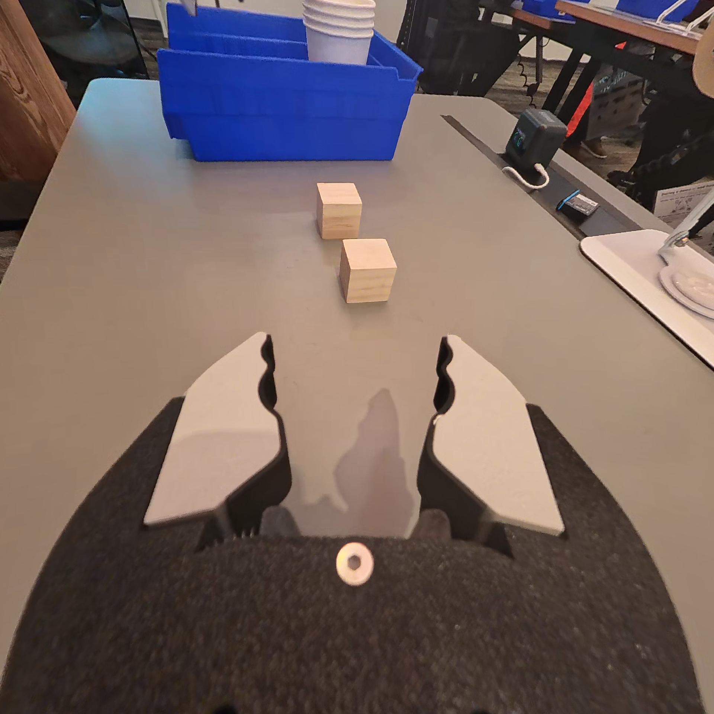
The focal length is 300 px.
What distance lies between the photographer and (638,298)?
12.33 inches

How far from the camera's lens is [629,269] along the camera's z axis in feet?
1.121

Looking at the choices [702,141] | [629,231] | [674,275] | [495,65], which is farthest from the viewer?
[495,65]

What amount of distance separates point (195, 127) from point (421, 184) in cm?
27.9

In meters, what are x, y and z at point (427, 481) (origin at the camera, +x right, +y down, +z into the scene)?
(0.017, 0.030, 0.073)

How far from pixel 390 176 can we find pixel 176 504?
1.483 ft

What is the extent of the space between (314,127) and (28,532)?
445mm

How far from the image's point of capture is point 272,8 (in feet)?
10.937

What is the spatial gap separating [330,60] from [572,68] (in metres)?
2.416

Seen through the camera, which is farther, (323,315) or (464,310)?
(464,310)

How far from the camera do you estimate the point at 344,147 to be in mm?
400

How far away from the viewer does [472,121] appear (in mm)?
572

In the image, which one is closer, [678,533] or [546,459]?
[546,459]

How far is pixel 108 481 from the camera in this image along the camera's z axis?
2.56 inches

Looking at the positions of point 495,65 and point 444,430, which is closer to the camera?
point 444,430

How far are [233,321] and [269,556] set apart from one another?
21.8 cm

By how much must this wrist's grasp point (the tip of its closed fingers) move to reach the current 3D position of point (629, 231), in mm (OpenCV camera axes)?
(364, -158, 257)

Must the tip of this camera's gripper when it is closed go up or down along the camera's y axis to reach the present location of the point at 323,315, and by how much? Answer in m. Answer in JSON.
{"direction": "up", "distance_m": 0.026}

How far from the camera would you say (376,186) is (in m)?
0.389

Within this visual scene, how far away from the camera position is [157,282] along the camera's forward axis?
253 mm

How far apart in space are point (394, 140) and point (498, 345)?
331 mm

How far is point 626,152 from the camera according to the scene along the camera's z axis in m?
2.848

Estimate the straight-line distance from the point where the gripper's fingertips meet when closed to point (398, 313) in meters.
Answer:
0.132

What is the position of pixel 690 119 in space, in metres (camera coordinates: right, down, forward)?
(1.649, -1.174, 1.483)

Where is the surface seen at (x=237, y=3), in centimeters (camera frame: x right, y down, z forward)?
(-125.0, -368.5, 312.3)

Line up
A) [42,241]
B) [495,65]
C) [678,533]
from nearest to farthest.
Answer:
[678,533] → [42,241] → [495,65]

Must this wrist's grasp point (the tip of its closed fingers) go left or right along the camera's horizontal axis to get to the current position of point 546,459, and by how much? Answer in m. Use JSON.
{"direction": "right", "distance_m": 0.046}
